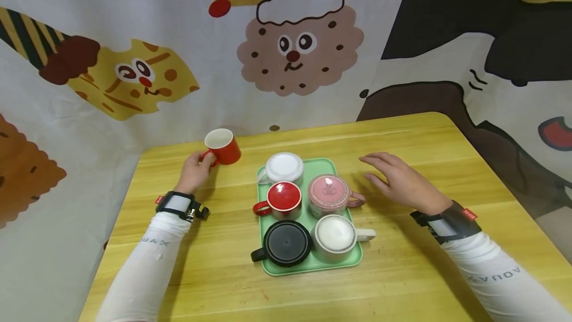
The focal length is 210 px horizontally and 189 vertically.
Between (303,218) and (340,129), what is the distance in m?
0.341

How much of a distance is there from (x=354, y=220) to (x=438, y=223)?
0.579 ft

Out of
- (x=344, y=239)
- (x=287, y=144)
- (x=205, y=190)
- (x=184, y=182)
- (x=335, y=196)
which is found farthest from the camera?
(x=287, y=144)

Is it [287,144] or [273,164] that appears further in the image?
[287,144]

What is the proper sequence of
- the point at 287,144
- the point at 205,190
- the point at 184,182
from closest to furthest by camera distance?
the point at 184,182 < the point at 205,190 < the point at 287,144

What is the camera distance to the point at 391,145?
63.0 cm

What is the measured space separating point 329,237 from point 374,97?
0.459 meters

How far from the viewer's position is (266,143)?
672 mm

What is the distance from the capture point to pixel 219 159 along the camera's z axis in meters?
0.630

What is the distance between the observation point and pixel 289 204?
44.2cm

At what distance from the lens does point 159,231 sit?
0.399 m

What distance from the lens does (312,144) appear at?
65.2cm

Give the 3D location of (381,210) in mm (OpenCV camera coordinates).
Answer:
(242, 135, 516)

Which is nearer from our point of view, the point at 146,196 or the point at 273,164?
the point at 273,164

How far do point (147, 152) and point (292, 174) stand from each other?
491mm

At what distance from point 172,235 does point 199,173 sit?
0.502 ft

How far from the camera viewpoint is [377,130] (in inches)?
25.98

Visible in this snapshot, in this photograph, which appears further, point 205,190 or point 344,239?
point 205,190

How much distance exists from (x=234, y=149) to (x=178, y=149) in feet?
0.663

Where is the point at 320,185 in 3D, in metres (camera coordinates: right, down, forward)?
(0.079, 0.056, 0.435)

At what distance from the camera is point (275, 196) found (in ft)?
1.478

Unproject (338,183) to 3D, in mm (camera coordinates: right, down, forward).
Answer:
(115, 51, 436)

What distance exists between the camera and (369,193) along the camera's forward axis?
21.50 inches
